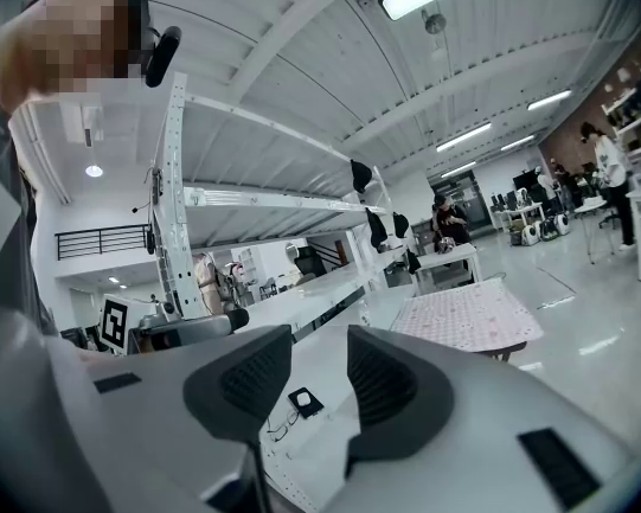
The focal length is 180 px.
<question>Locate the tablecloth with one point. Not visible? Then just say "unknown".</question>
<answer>(467, 315)</answer>
